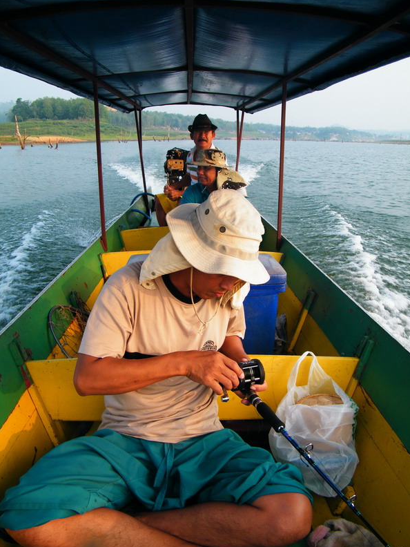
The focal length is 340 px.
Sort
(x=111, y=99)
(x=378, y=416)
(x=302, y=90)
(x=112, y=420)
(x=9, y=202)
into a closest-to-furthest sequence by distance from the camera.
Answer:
(x=112, y=420), (x=378, y=416), (x=302, y=90), (x=111, y=99), (x=9, y=202)

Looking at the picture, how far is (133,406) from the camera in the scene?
167 cm

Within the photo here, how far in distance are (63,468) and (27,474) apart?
0.48 feet

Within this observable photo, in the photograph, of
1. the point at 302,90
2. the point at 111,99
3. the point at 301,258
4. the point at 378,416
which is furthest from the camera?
the point at 111,99

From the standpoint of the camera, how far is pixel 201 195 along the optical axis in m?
3.74

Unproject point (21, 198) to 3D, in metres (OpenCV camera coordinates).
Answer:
(-9.00, -3.66, 16.79)

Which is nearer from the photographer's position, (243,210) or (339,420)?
(243,210)

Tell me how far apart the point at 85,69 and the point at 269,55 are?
1983 mm

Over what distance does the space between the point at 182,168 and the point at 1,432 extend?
400 centimetres

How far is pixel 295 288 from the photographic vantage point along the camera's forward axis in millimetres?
3806

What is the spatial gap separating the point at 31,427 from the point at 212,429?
1156 millimetres

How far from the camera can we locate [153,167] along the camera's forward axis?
2174 cm

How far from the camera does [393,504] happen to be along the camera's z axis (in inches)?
70.0

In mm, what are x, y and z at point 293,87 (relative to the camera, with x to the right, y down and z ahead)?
(1202, -2520, 4643)

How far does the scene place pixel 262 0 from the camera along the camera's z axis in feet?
7.02

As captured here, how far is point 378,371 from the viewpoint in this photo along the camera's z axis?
2.09 m

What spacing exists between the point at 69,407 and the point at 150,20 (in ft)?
9.16

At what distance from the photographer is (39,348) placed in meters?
2.46

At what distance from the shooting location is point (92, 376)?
1.43m

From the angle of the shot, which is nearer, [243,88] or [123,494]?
[123,494]

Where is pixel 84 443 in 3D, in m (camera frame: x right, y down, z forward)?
(-0.55, 0.77, 1.56)

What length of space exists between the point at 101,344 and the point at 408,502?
65.9 inches

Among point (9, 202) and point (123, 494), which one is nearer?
point (123, 494)
